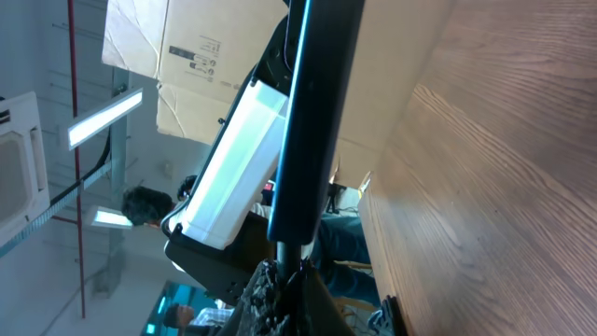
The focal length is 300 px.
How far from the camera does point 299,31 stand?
19.7cm

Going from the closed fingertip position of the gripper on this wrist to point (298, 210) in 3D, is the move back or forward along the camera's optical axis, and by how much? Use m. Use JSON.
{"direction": "back", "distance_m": 0.022}

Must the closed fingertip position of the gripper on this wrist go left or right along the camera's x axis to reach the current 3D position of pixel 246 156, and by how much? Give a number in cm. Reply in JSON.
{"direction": "left", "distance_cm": 4.2}

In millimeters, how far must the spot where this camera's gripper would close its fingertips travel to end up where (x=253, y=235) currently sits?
258

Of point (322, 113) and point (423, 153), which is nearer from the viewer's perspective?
point (322, 113)

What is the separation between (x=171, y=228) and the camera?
30.6 centimetres

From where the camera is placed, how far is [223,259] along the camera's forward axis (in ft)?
1.01

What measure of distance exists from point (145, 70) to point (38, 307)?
4.49 metres

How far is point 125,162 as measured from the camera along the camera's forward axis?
3936 millimetres

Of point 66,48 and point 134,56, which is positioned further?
point 66,48

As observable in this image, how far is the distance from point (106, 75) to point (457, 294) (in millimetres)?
3595

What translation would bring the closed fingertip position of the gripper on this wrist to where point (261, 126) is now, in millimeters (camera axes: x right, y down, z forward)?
(-27, -67, 152)

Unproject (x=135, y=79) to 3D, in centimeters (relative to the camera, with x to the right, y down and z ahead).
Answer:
(-186.8, -101.4, 351.4)

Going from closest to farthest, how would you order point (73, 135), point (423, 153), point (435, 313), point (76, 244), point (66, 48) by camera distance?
point (435, 313) → point (423, 153) → point (73, 135) → point (66, 48) → point (76, 244)

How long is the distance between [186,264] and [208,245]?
0.101 feet

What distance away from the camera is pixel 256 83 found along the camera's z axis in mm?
229

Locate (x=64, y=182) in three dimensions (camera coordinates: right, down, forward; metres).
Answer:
(-2.595, 0.178, 3.370)

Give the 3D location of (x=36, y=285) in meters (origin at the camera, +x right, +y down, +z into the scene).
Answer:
(-3.117, 1.426, 3.612)

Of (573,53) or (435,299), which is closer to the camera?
(573,53)

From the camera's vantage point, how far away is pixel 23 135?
1.86 meters

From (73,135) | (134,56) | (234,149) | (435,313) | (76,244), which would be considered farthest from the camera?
(76,244)

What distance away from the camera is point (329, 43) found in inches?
2.50

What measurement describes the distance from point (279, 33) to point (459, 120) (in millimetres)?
476

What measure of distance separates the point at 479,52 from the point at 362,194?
1.597 ft

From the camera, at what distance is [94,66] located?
2.96 m

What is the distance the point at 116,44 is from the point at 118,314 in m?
4.47

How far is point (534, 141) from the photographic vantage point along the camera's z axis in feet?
1.28
